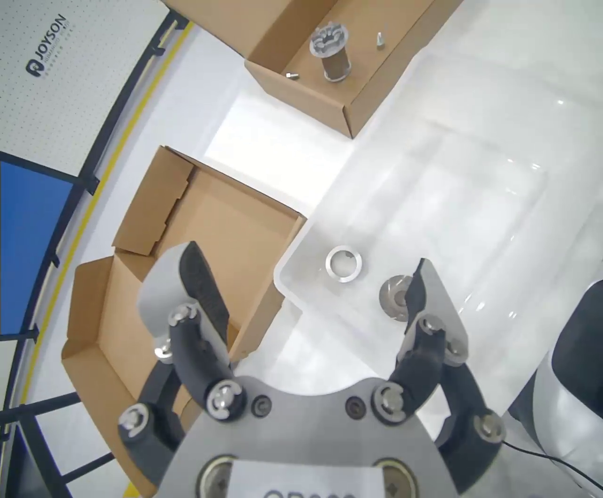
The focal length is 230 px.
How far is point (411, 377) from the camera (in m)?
0.067
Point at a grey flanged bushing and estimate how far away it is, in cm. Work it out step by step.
Pixel: (394, 296)
Edge pixels: (391, 318), (396, 275)
Apparent size = √((396 - 391)² + (318 - 275)²) = 43 px
Real size ≈ 5.1 cm
Depth = focal length · real size / apparent size = 230 · 5.1 / 43 = 27.3 cm
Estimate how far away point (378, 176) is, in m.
0.309
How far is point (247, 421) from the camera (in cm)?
5.9
